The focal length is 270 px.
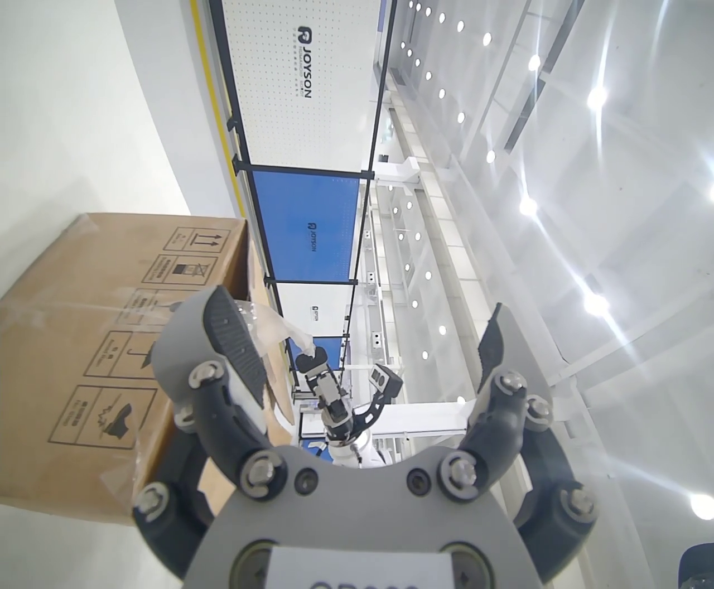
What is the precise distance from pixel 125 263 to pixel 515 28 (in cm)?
787.1

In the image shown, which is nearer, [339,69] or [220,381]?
[220,381]

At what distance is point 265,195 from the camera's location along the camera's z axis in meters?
2.380

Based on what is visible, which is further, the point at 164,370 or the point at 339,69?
the point at 339,69

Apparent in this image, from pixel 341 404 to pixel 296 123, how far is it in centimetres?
216.2

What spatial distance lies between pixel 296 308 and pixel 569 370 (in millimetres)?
5197

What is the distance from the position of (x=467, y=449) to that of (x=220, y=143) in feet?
7.765

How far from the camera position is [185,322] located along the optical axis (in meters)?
0.088

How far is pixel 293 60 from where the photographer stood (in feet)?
5.436

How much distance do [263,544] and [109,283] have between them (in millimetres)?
230

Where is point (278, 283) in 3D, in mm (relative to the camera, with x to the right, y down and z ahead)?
(-1049, -135, 3262)

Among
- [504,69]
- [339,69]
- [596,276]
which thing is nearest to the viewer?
[339,69]

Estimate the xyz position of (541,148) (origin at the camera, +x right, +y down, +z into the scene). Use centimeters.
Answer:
(361.1, -299.1, 526.5)

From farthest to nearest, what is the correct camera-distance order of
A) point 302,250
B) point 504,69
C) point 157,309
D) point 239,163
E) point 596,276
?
point 504,69 → point 596,276 → point 302,250 → point 239,163 → point 157,309

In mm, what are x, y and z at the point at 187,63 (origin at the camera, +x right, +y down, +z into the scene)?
(-975, -1268, 1364)

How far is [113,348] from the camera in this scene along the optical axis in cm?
16.0

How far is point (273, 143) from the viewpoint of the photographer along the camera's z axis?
6.721 ft

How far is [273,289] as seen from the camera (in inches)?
130.85

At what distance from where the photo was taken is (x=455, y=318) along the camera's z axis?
6.801m

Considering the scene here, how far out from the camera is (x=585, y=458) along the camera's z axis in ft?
14.910

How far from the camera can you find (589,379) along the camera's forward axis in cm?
467.5

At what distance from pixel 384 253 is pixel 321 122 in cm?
675.1

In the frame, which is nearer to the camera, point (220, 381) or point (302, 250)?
point (220, 381)
